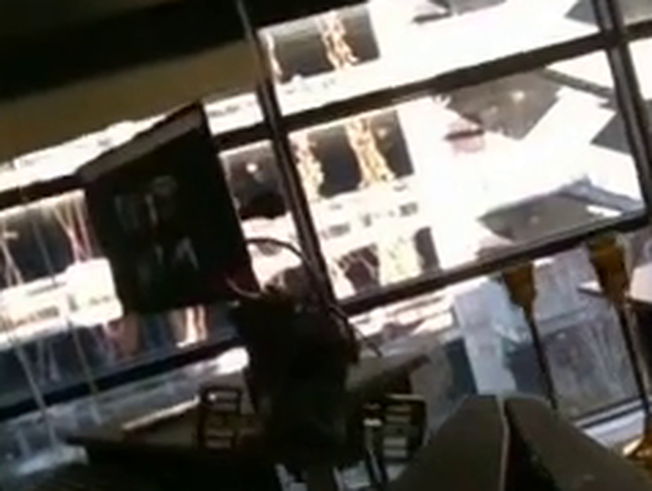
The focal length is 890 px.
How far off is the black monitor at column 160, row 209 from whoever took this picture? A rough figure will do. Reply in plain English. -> Relative to the camera, the black monitor at column 160, row 209 sits at a depth of 1.66 m.
